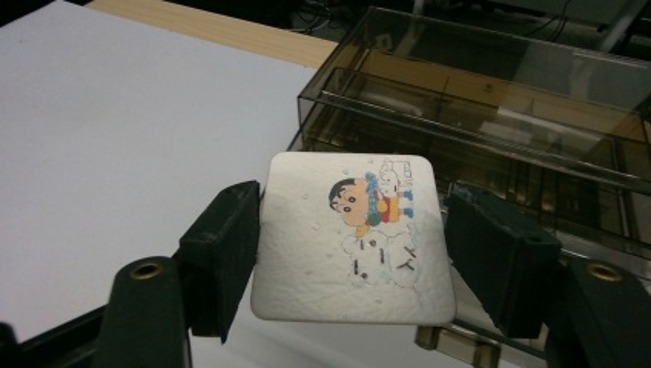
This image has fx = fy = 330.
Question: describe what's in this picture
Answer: Two dark gripper fingers hold a pale square coaster with rounded corners and a cartoon print, with a white surface and a smoky see-through plastic box behind it.

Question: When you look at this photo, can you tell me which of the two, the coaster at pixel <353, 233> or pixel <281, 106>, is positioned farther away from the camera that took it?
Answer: pixel <281, 106>

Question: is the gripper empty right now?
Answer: No, it's holding something.

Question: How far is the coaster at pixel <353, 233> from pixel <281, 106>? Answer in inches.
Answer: 11.1

